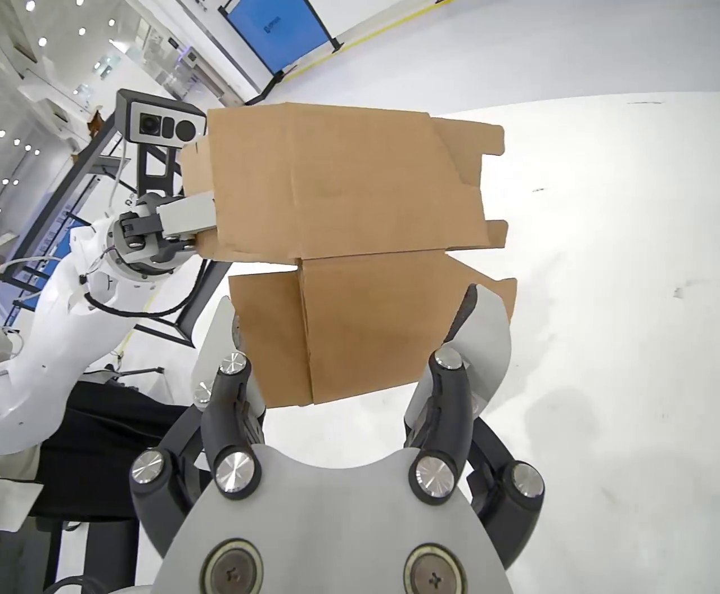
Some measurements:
[request] Checking: how far is pixel 500,96 from my camera right now?
(1) 66 cm (2) 133 cm (3) 545 cm (4) 269 cm
[reply] 2
[request] Which would the camera see as farther away: pixel 117,40 or pixel 262,464?
(1) pixel 117,40 (2) pixel 262,464
[reply] 1
[request] What's the depth to pixel 125,34?
(1) 350 cm (2) 591 cm
[reply] 1
[request] Pixel 370,74 and pixel 511,61: which of them is farther from the lens?
(1) pixel 370,74 (2) pixel 511,61
[reply] 1
[request] Estimate the real-world distance between pixel 262,464 and pixel 117,40.
(1) 587 cm (2) 937 cm
[reply] 1
[request] How far does pixel 531,62 lie from the point of view of this shot?
(1) 271 cm (2) 129 cm (3) 62 cm (4) 567 cm
[reply] 2
